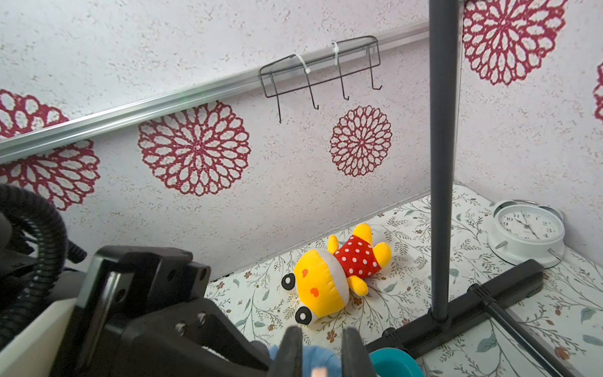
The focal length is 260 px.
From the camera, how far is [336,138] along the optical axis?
0.620 metres

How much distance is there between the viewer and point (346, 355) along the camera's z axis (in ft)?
0.237

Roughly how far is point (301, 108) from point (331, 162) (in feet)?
0.467

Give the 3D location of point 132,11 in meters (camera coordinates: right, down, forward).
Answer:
(-0.269, -0.264, 0.449)

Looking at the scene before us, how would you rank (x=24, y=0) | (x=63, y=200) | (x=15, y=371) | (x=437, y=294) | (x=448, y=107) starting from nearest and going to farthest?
(x=15, y=371) < (x=448, y=107) < (x=437, y=294) < (x=24, y=0) < (x=63, y=200)

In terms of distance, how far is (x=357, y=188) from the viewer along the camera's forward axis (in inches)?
27.26

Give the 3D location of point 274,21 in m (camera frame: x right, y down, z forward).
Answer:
(-0.047, -0.289, 0.498)

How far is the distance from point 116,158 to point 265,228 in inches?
13.17

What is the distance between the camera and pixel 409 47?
57.0cm

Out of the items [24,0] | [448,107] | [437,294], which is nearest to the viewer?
[448,107]

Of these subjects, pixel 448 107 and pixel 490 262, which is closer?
pixel 448 107

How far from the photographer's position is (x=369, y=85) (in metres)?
0.585

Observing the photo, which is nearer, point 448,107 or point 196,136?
point 448,107

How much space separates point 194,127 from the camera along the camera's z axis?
54.2 cm

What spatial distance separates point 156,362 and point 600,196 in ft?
2.049

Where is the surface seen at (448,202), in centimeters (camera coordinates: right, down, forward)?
(15.7, 1.4, 26.4)

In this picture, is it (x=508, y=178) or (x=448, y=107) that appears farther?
(x=508, y=178)

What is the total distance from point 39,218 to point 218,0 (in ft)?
1.529

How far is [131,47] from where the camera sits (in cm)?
46.8

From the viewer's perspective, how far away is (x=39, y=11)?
0.427m

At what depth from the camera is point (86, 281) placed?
0.125 metres

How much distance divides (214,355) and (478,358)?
395mm
